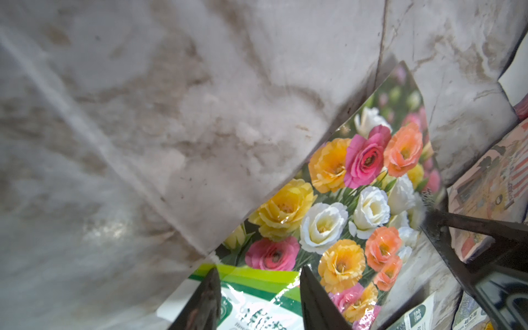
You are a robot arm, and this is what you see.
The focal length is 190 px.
| the multicoloured-flower seed packet at (342, 199) vertical displacement from fingertip boresight, wrist camera | Up by 0.030 m |
| the multicoloured-flower seed packet at (342, 199) lateral offset from jaws | Right by 0.045 m |
